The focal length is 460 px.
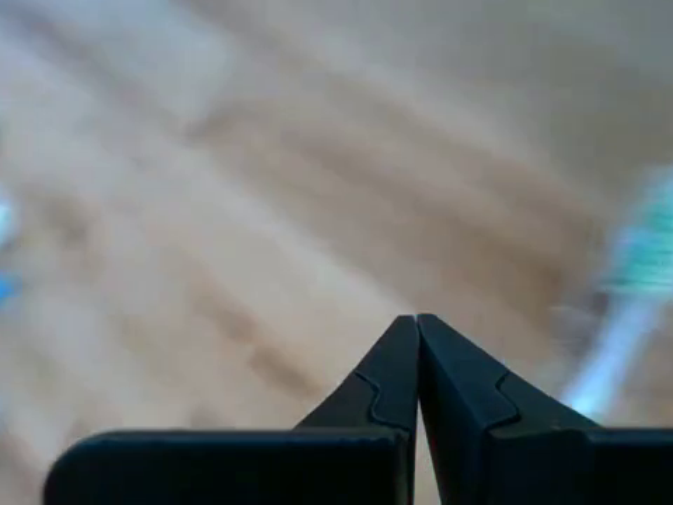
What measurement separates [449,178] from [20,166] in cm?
21.1

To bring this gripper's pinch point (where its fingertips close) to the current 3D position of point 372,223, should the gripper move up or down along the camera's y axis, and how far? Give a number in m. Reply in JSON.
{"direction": "up", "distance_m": 0.027}

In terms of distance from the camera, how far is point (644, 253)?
10.4 centimetres

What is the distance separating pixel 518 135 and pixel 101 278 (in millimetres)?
186

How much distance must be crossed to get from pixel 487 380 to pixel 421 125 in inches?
3.23

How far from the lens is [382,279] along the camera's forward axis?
14.2 cm

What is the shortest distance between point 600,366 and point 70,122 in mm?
224

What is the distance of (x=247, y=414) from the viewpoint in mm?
181

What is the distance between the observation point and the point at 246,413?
182 mm

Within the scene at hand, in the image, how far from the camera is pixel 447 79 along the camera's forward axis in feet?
0.402

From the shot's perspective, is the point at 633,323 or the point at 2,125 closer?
the point at 633,323

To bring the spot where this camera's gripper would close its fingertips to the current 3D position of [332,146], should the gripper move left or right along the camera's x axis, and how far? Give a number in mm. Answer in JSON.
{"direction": "left", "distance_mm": 22}

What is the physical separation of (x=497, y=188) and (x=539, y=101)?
24 millimetres

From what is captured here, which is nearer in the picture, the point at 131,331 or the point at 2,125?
the point at 131,331

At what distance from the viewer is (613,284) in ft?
0.358

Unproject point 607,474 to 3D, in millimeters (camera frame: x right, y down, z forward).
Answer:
(21, 17, 33)

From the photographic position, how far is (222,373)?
18.5 cm

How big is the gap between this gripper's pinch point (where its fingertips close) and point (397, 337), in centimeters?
2.0

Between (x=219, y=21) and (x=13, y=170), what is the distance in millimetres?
144

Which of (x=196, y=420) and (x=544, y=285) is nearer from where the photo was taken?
(x=544, y=285)

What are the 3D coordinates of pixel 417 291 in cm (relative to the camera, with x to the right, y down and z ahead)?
(2.5, 1.2, 13.7)

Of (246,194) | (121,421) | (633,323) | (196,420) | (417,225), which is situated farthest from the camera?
(121,421)

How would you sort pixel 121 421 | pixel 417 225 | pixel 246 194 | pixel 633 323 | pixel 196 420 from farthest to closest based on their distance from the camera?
pixel 121 421
pixel 196 420
pixel 246 194
pixel 417 225
pixel 633 323

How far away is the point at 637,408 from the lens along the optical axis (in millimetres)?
110

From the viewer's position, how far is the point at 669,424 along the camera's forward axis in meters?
0.107

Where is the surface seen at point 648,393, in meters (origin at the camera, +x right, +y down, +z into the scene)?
(0.080, 0.036, 0.109)

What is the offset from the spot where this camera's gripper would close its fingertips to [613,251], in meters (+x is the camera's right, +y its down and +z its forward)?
(0.049, -0.019, 0.000)
